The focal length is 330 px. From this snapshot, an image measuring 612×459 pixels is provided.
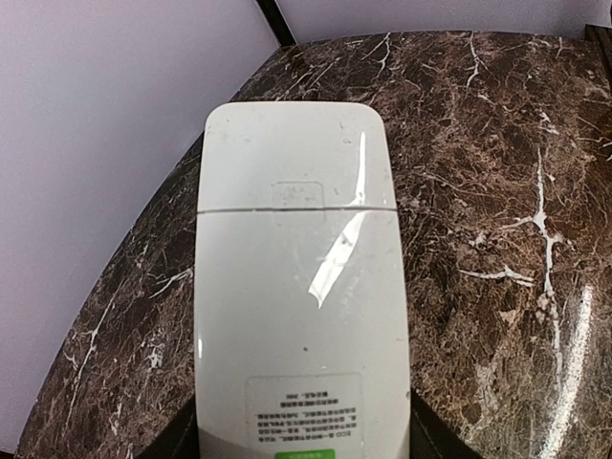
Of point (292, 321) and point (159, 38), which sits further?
point (159, 38)

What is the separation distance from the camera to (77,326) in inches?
18.09

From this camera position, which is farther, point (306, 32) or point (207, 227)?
point (306, 32)

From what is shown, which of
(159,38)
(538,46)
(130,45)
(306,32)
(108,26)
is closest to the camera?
(538,46)

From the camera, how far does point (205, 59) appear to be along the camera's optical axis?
62.8 centimetres

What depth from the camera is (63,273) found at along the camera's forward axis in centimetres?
47.6

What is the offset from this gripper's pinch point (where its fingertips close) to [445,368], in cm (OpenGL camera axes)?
(11.6, -5.7, -13.7)

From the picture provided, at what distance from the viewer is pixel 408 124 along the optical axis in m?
0.399

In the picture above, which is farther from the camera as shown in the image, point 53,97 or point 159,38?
point 159,38

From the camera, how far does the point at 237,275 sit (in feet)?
0.257

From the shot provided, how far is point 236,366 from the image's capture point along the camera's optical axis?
73 millimetres

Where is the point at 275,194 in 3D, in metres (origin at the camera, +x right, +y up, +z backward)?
(-0.006, 0.009, -0.084)

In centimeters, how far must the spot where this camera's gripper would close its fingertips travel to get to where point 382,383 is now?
3.2

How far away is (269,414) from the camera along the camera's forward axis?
0.069 m

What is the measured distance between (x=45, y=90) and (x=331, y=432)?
601 millimetres

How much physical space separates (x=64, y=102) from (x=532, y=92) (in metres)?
0.718

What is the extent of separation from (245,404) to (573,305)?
27.8 cm

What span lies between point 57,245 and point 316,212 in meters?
0.567

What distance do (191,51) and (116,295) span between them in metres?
0.505

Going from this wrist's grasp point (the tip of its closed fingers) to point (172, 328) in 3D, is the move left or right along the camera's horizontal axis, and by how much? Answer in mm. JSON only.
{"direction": "left", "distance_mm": 156}

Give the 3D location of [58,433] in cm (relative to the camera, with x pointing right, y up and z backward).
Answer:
(-37.2, -31.6, -34.6)

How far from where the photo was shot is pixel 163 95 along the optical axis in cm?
57.2

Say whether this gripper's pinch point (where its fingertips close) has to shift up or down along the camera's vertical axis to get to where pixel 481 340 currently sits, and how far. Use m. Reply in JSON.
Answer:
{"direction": "down", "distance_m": 0.036}

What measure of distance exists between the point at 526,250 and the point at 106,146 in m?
0.631

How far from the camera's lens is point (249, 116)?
92 millimetres

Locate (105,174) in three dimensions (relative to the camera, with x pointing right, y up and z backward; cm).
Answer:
(-34.7, 10.1, -51.6)

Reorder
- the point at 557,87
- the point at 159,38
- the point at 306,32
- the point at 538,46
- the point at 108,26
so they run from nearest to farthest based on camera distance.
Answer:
1. the point at 557,87
2. the point at 538,46
3. the point at 108,26
4. the point at 159,38
5. the point at 306,32
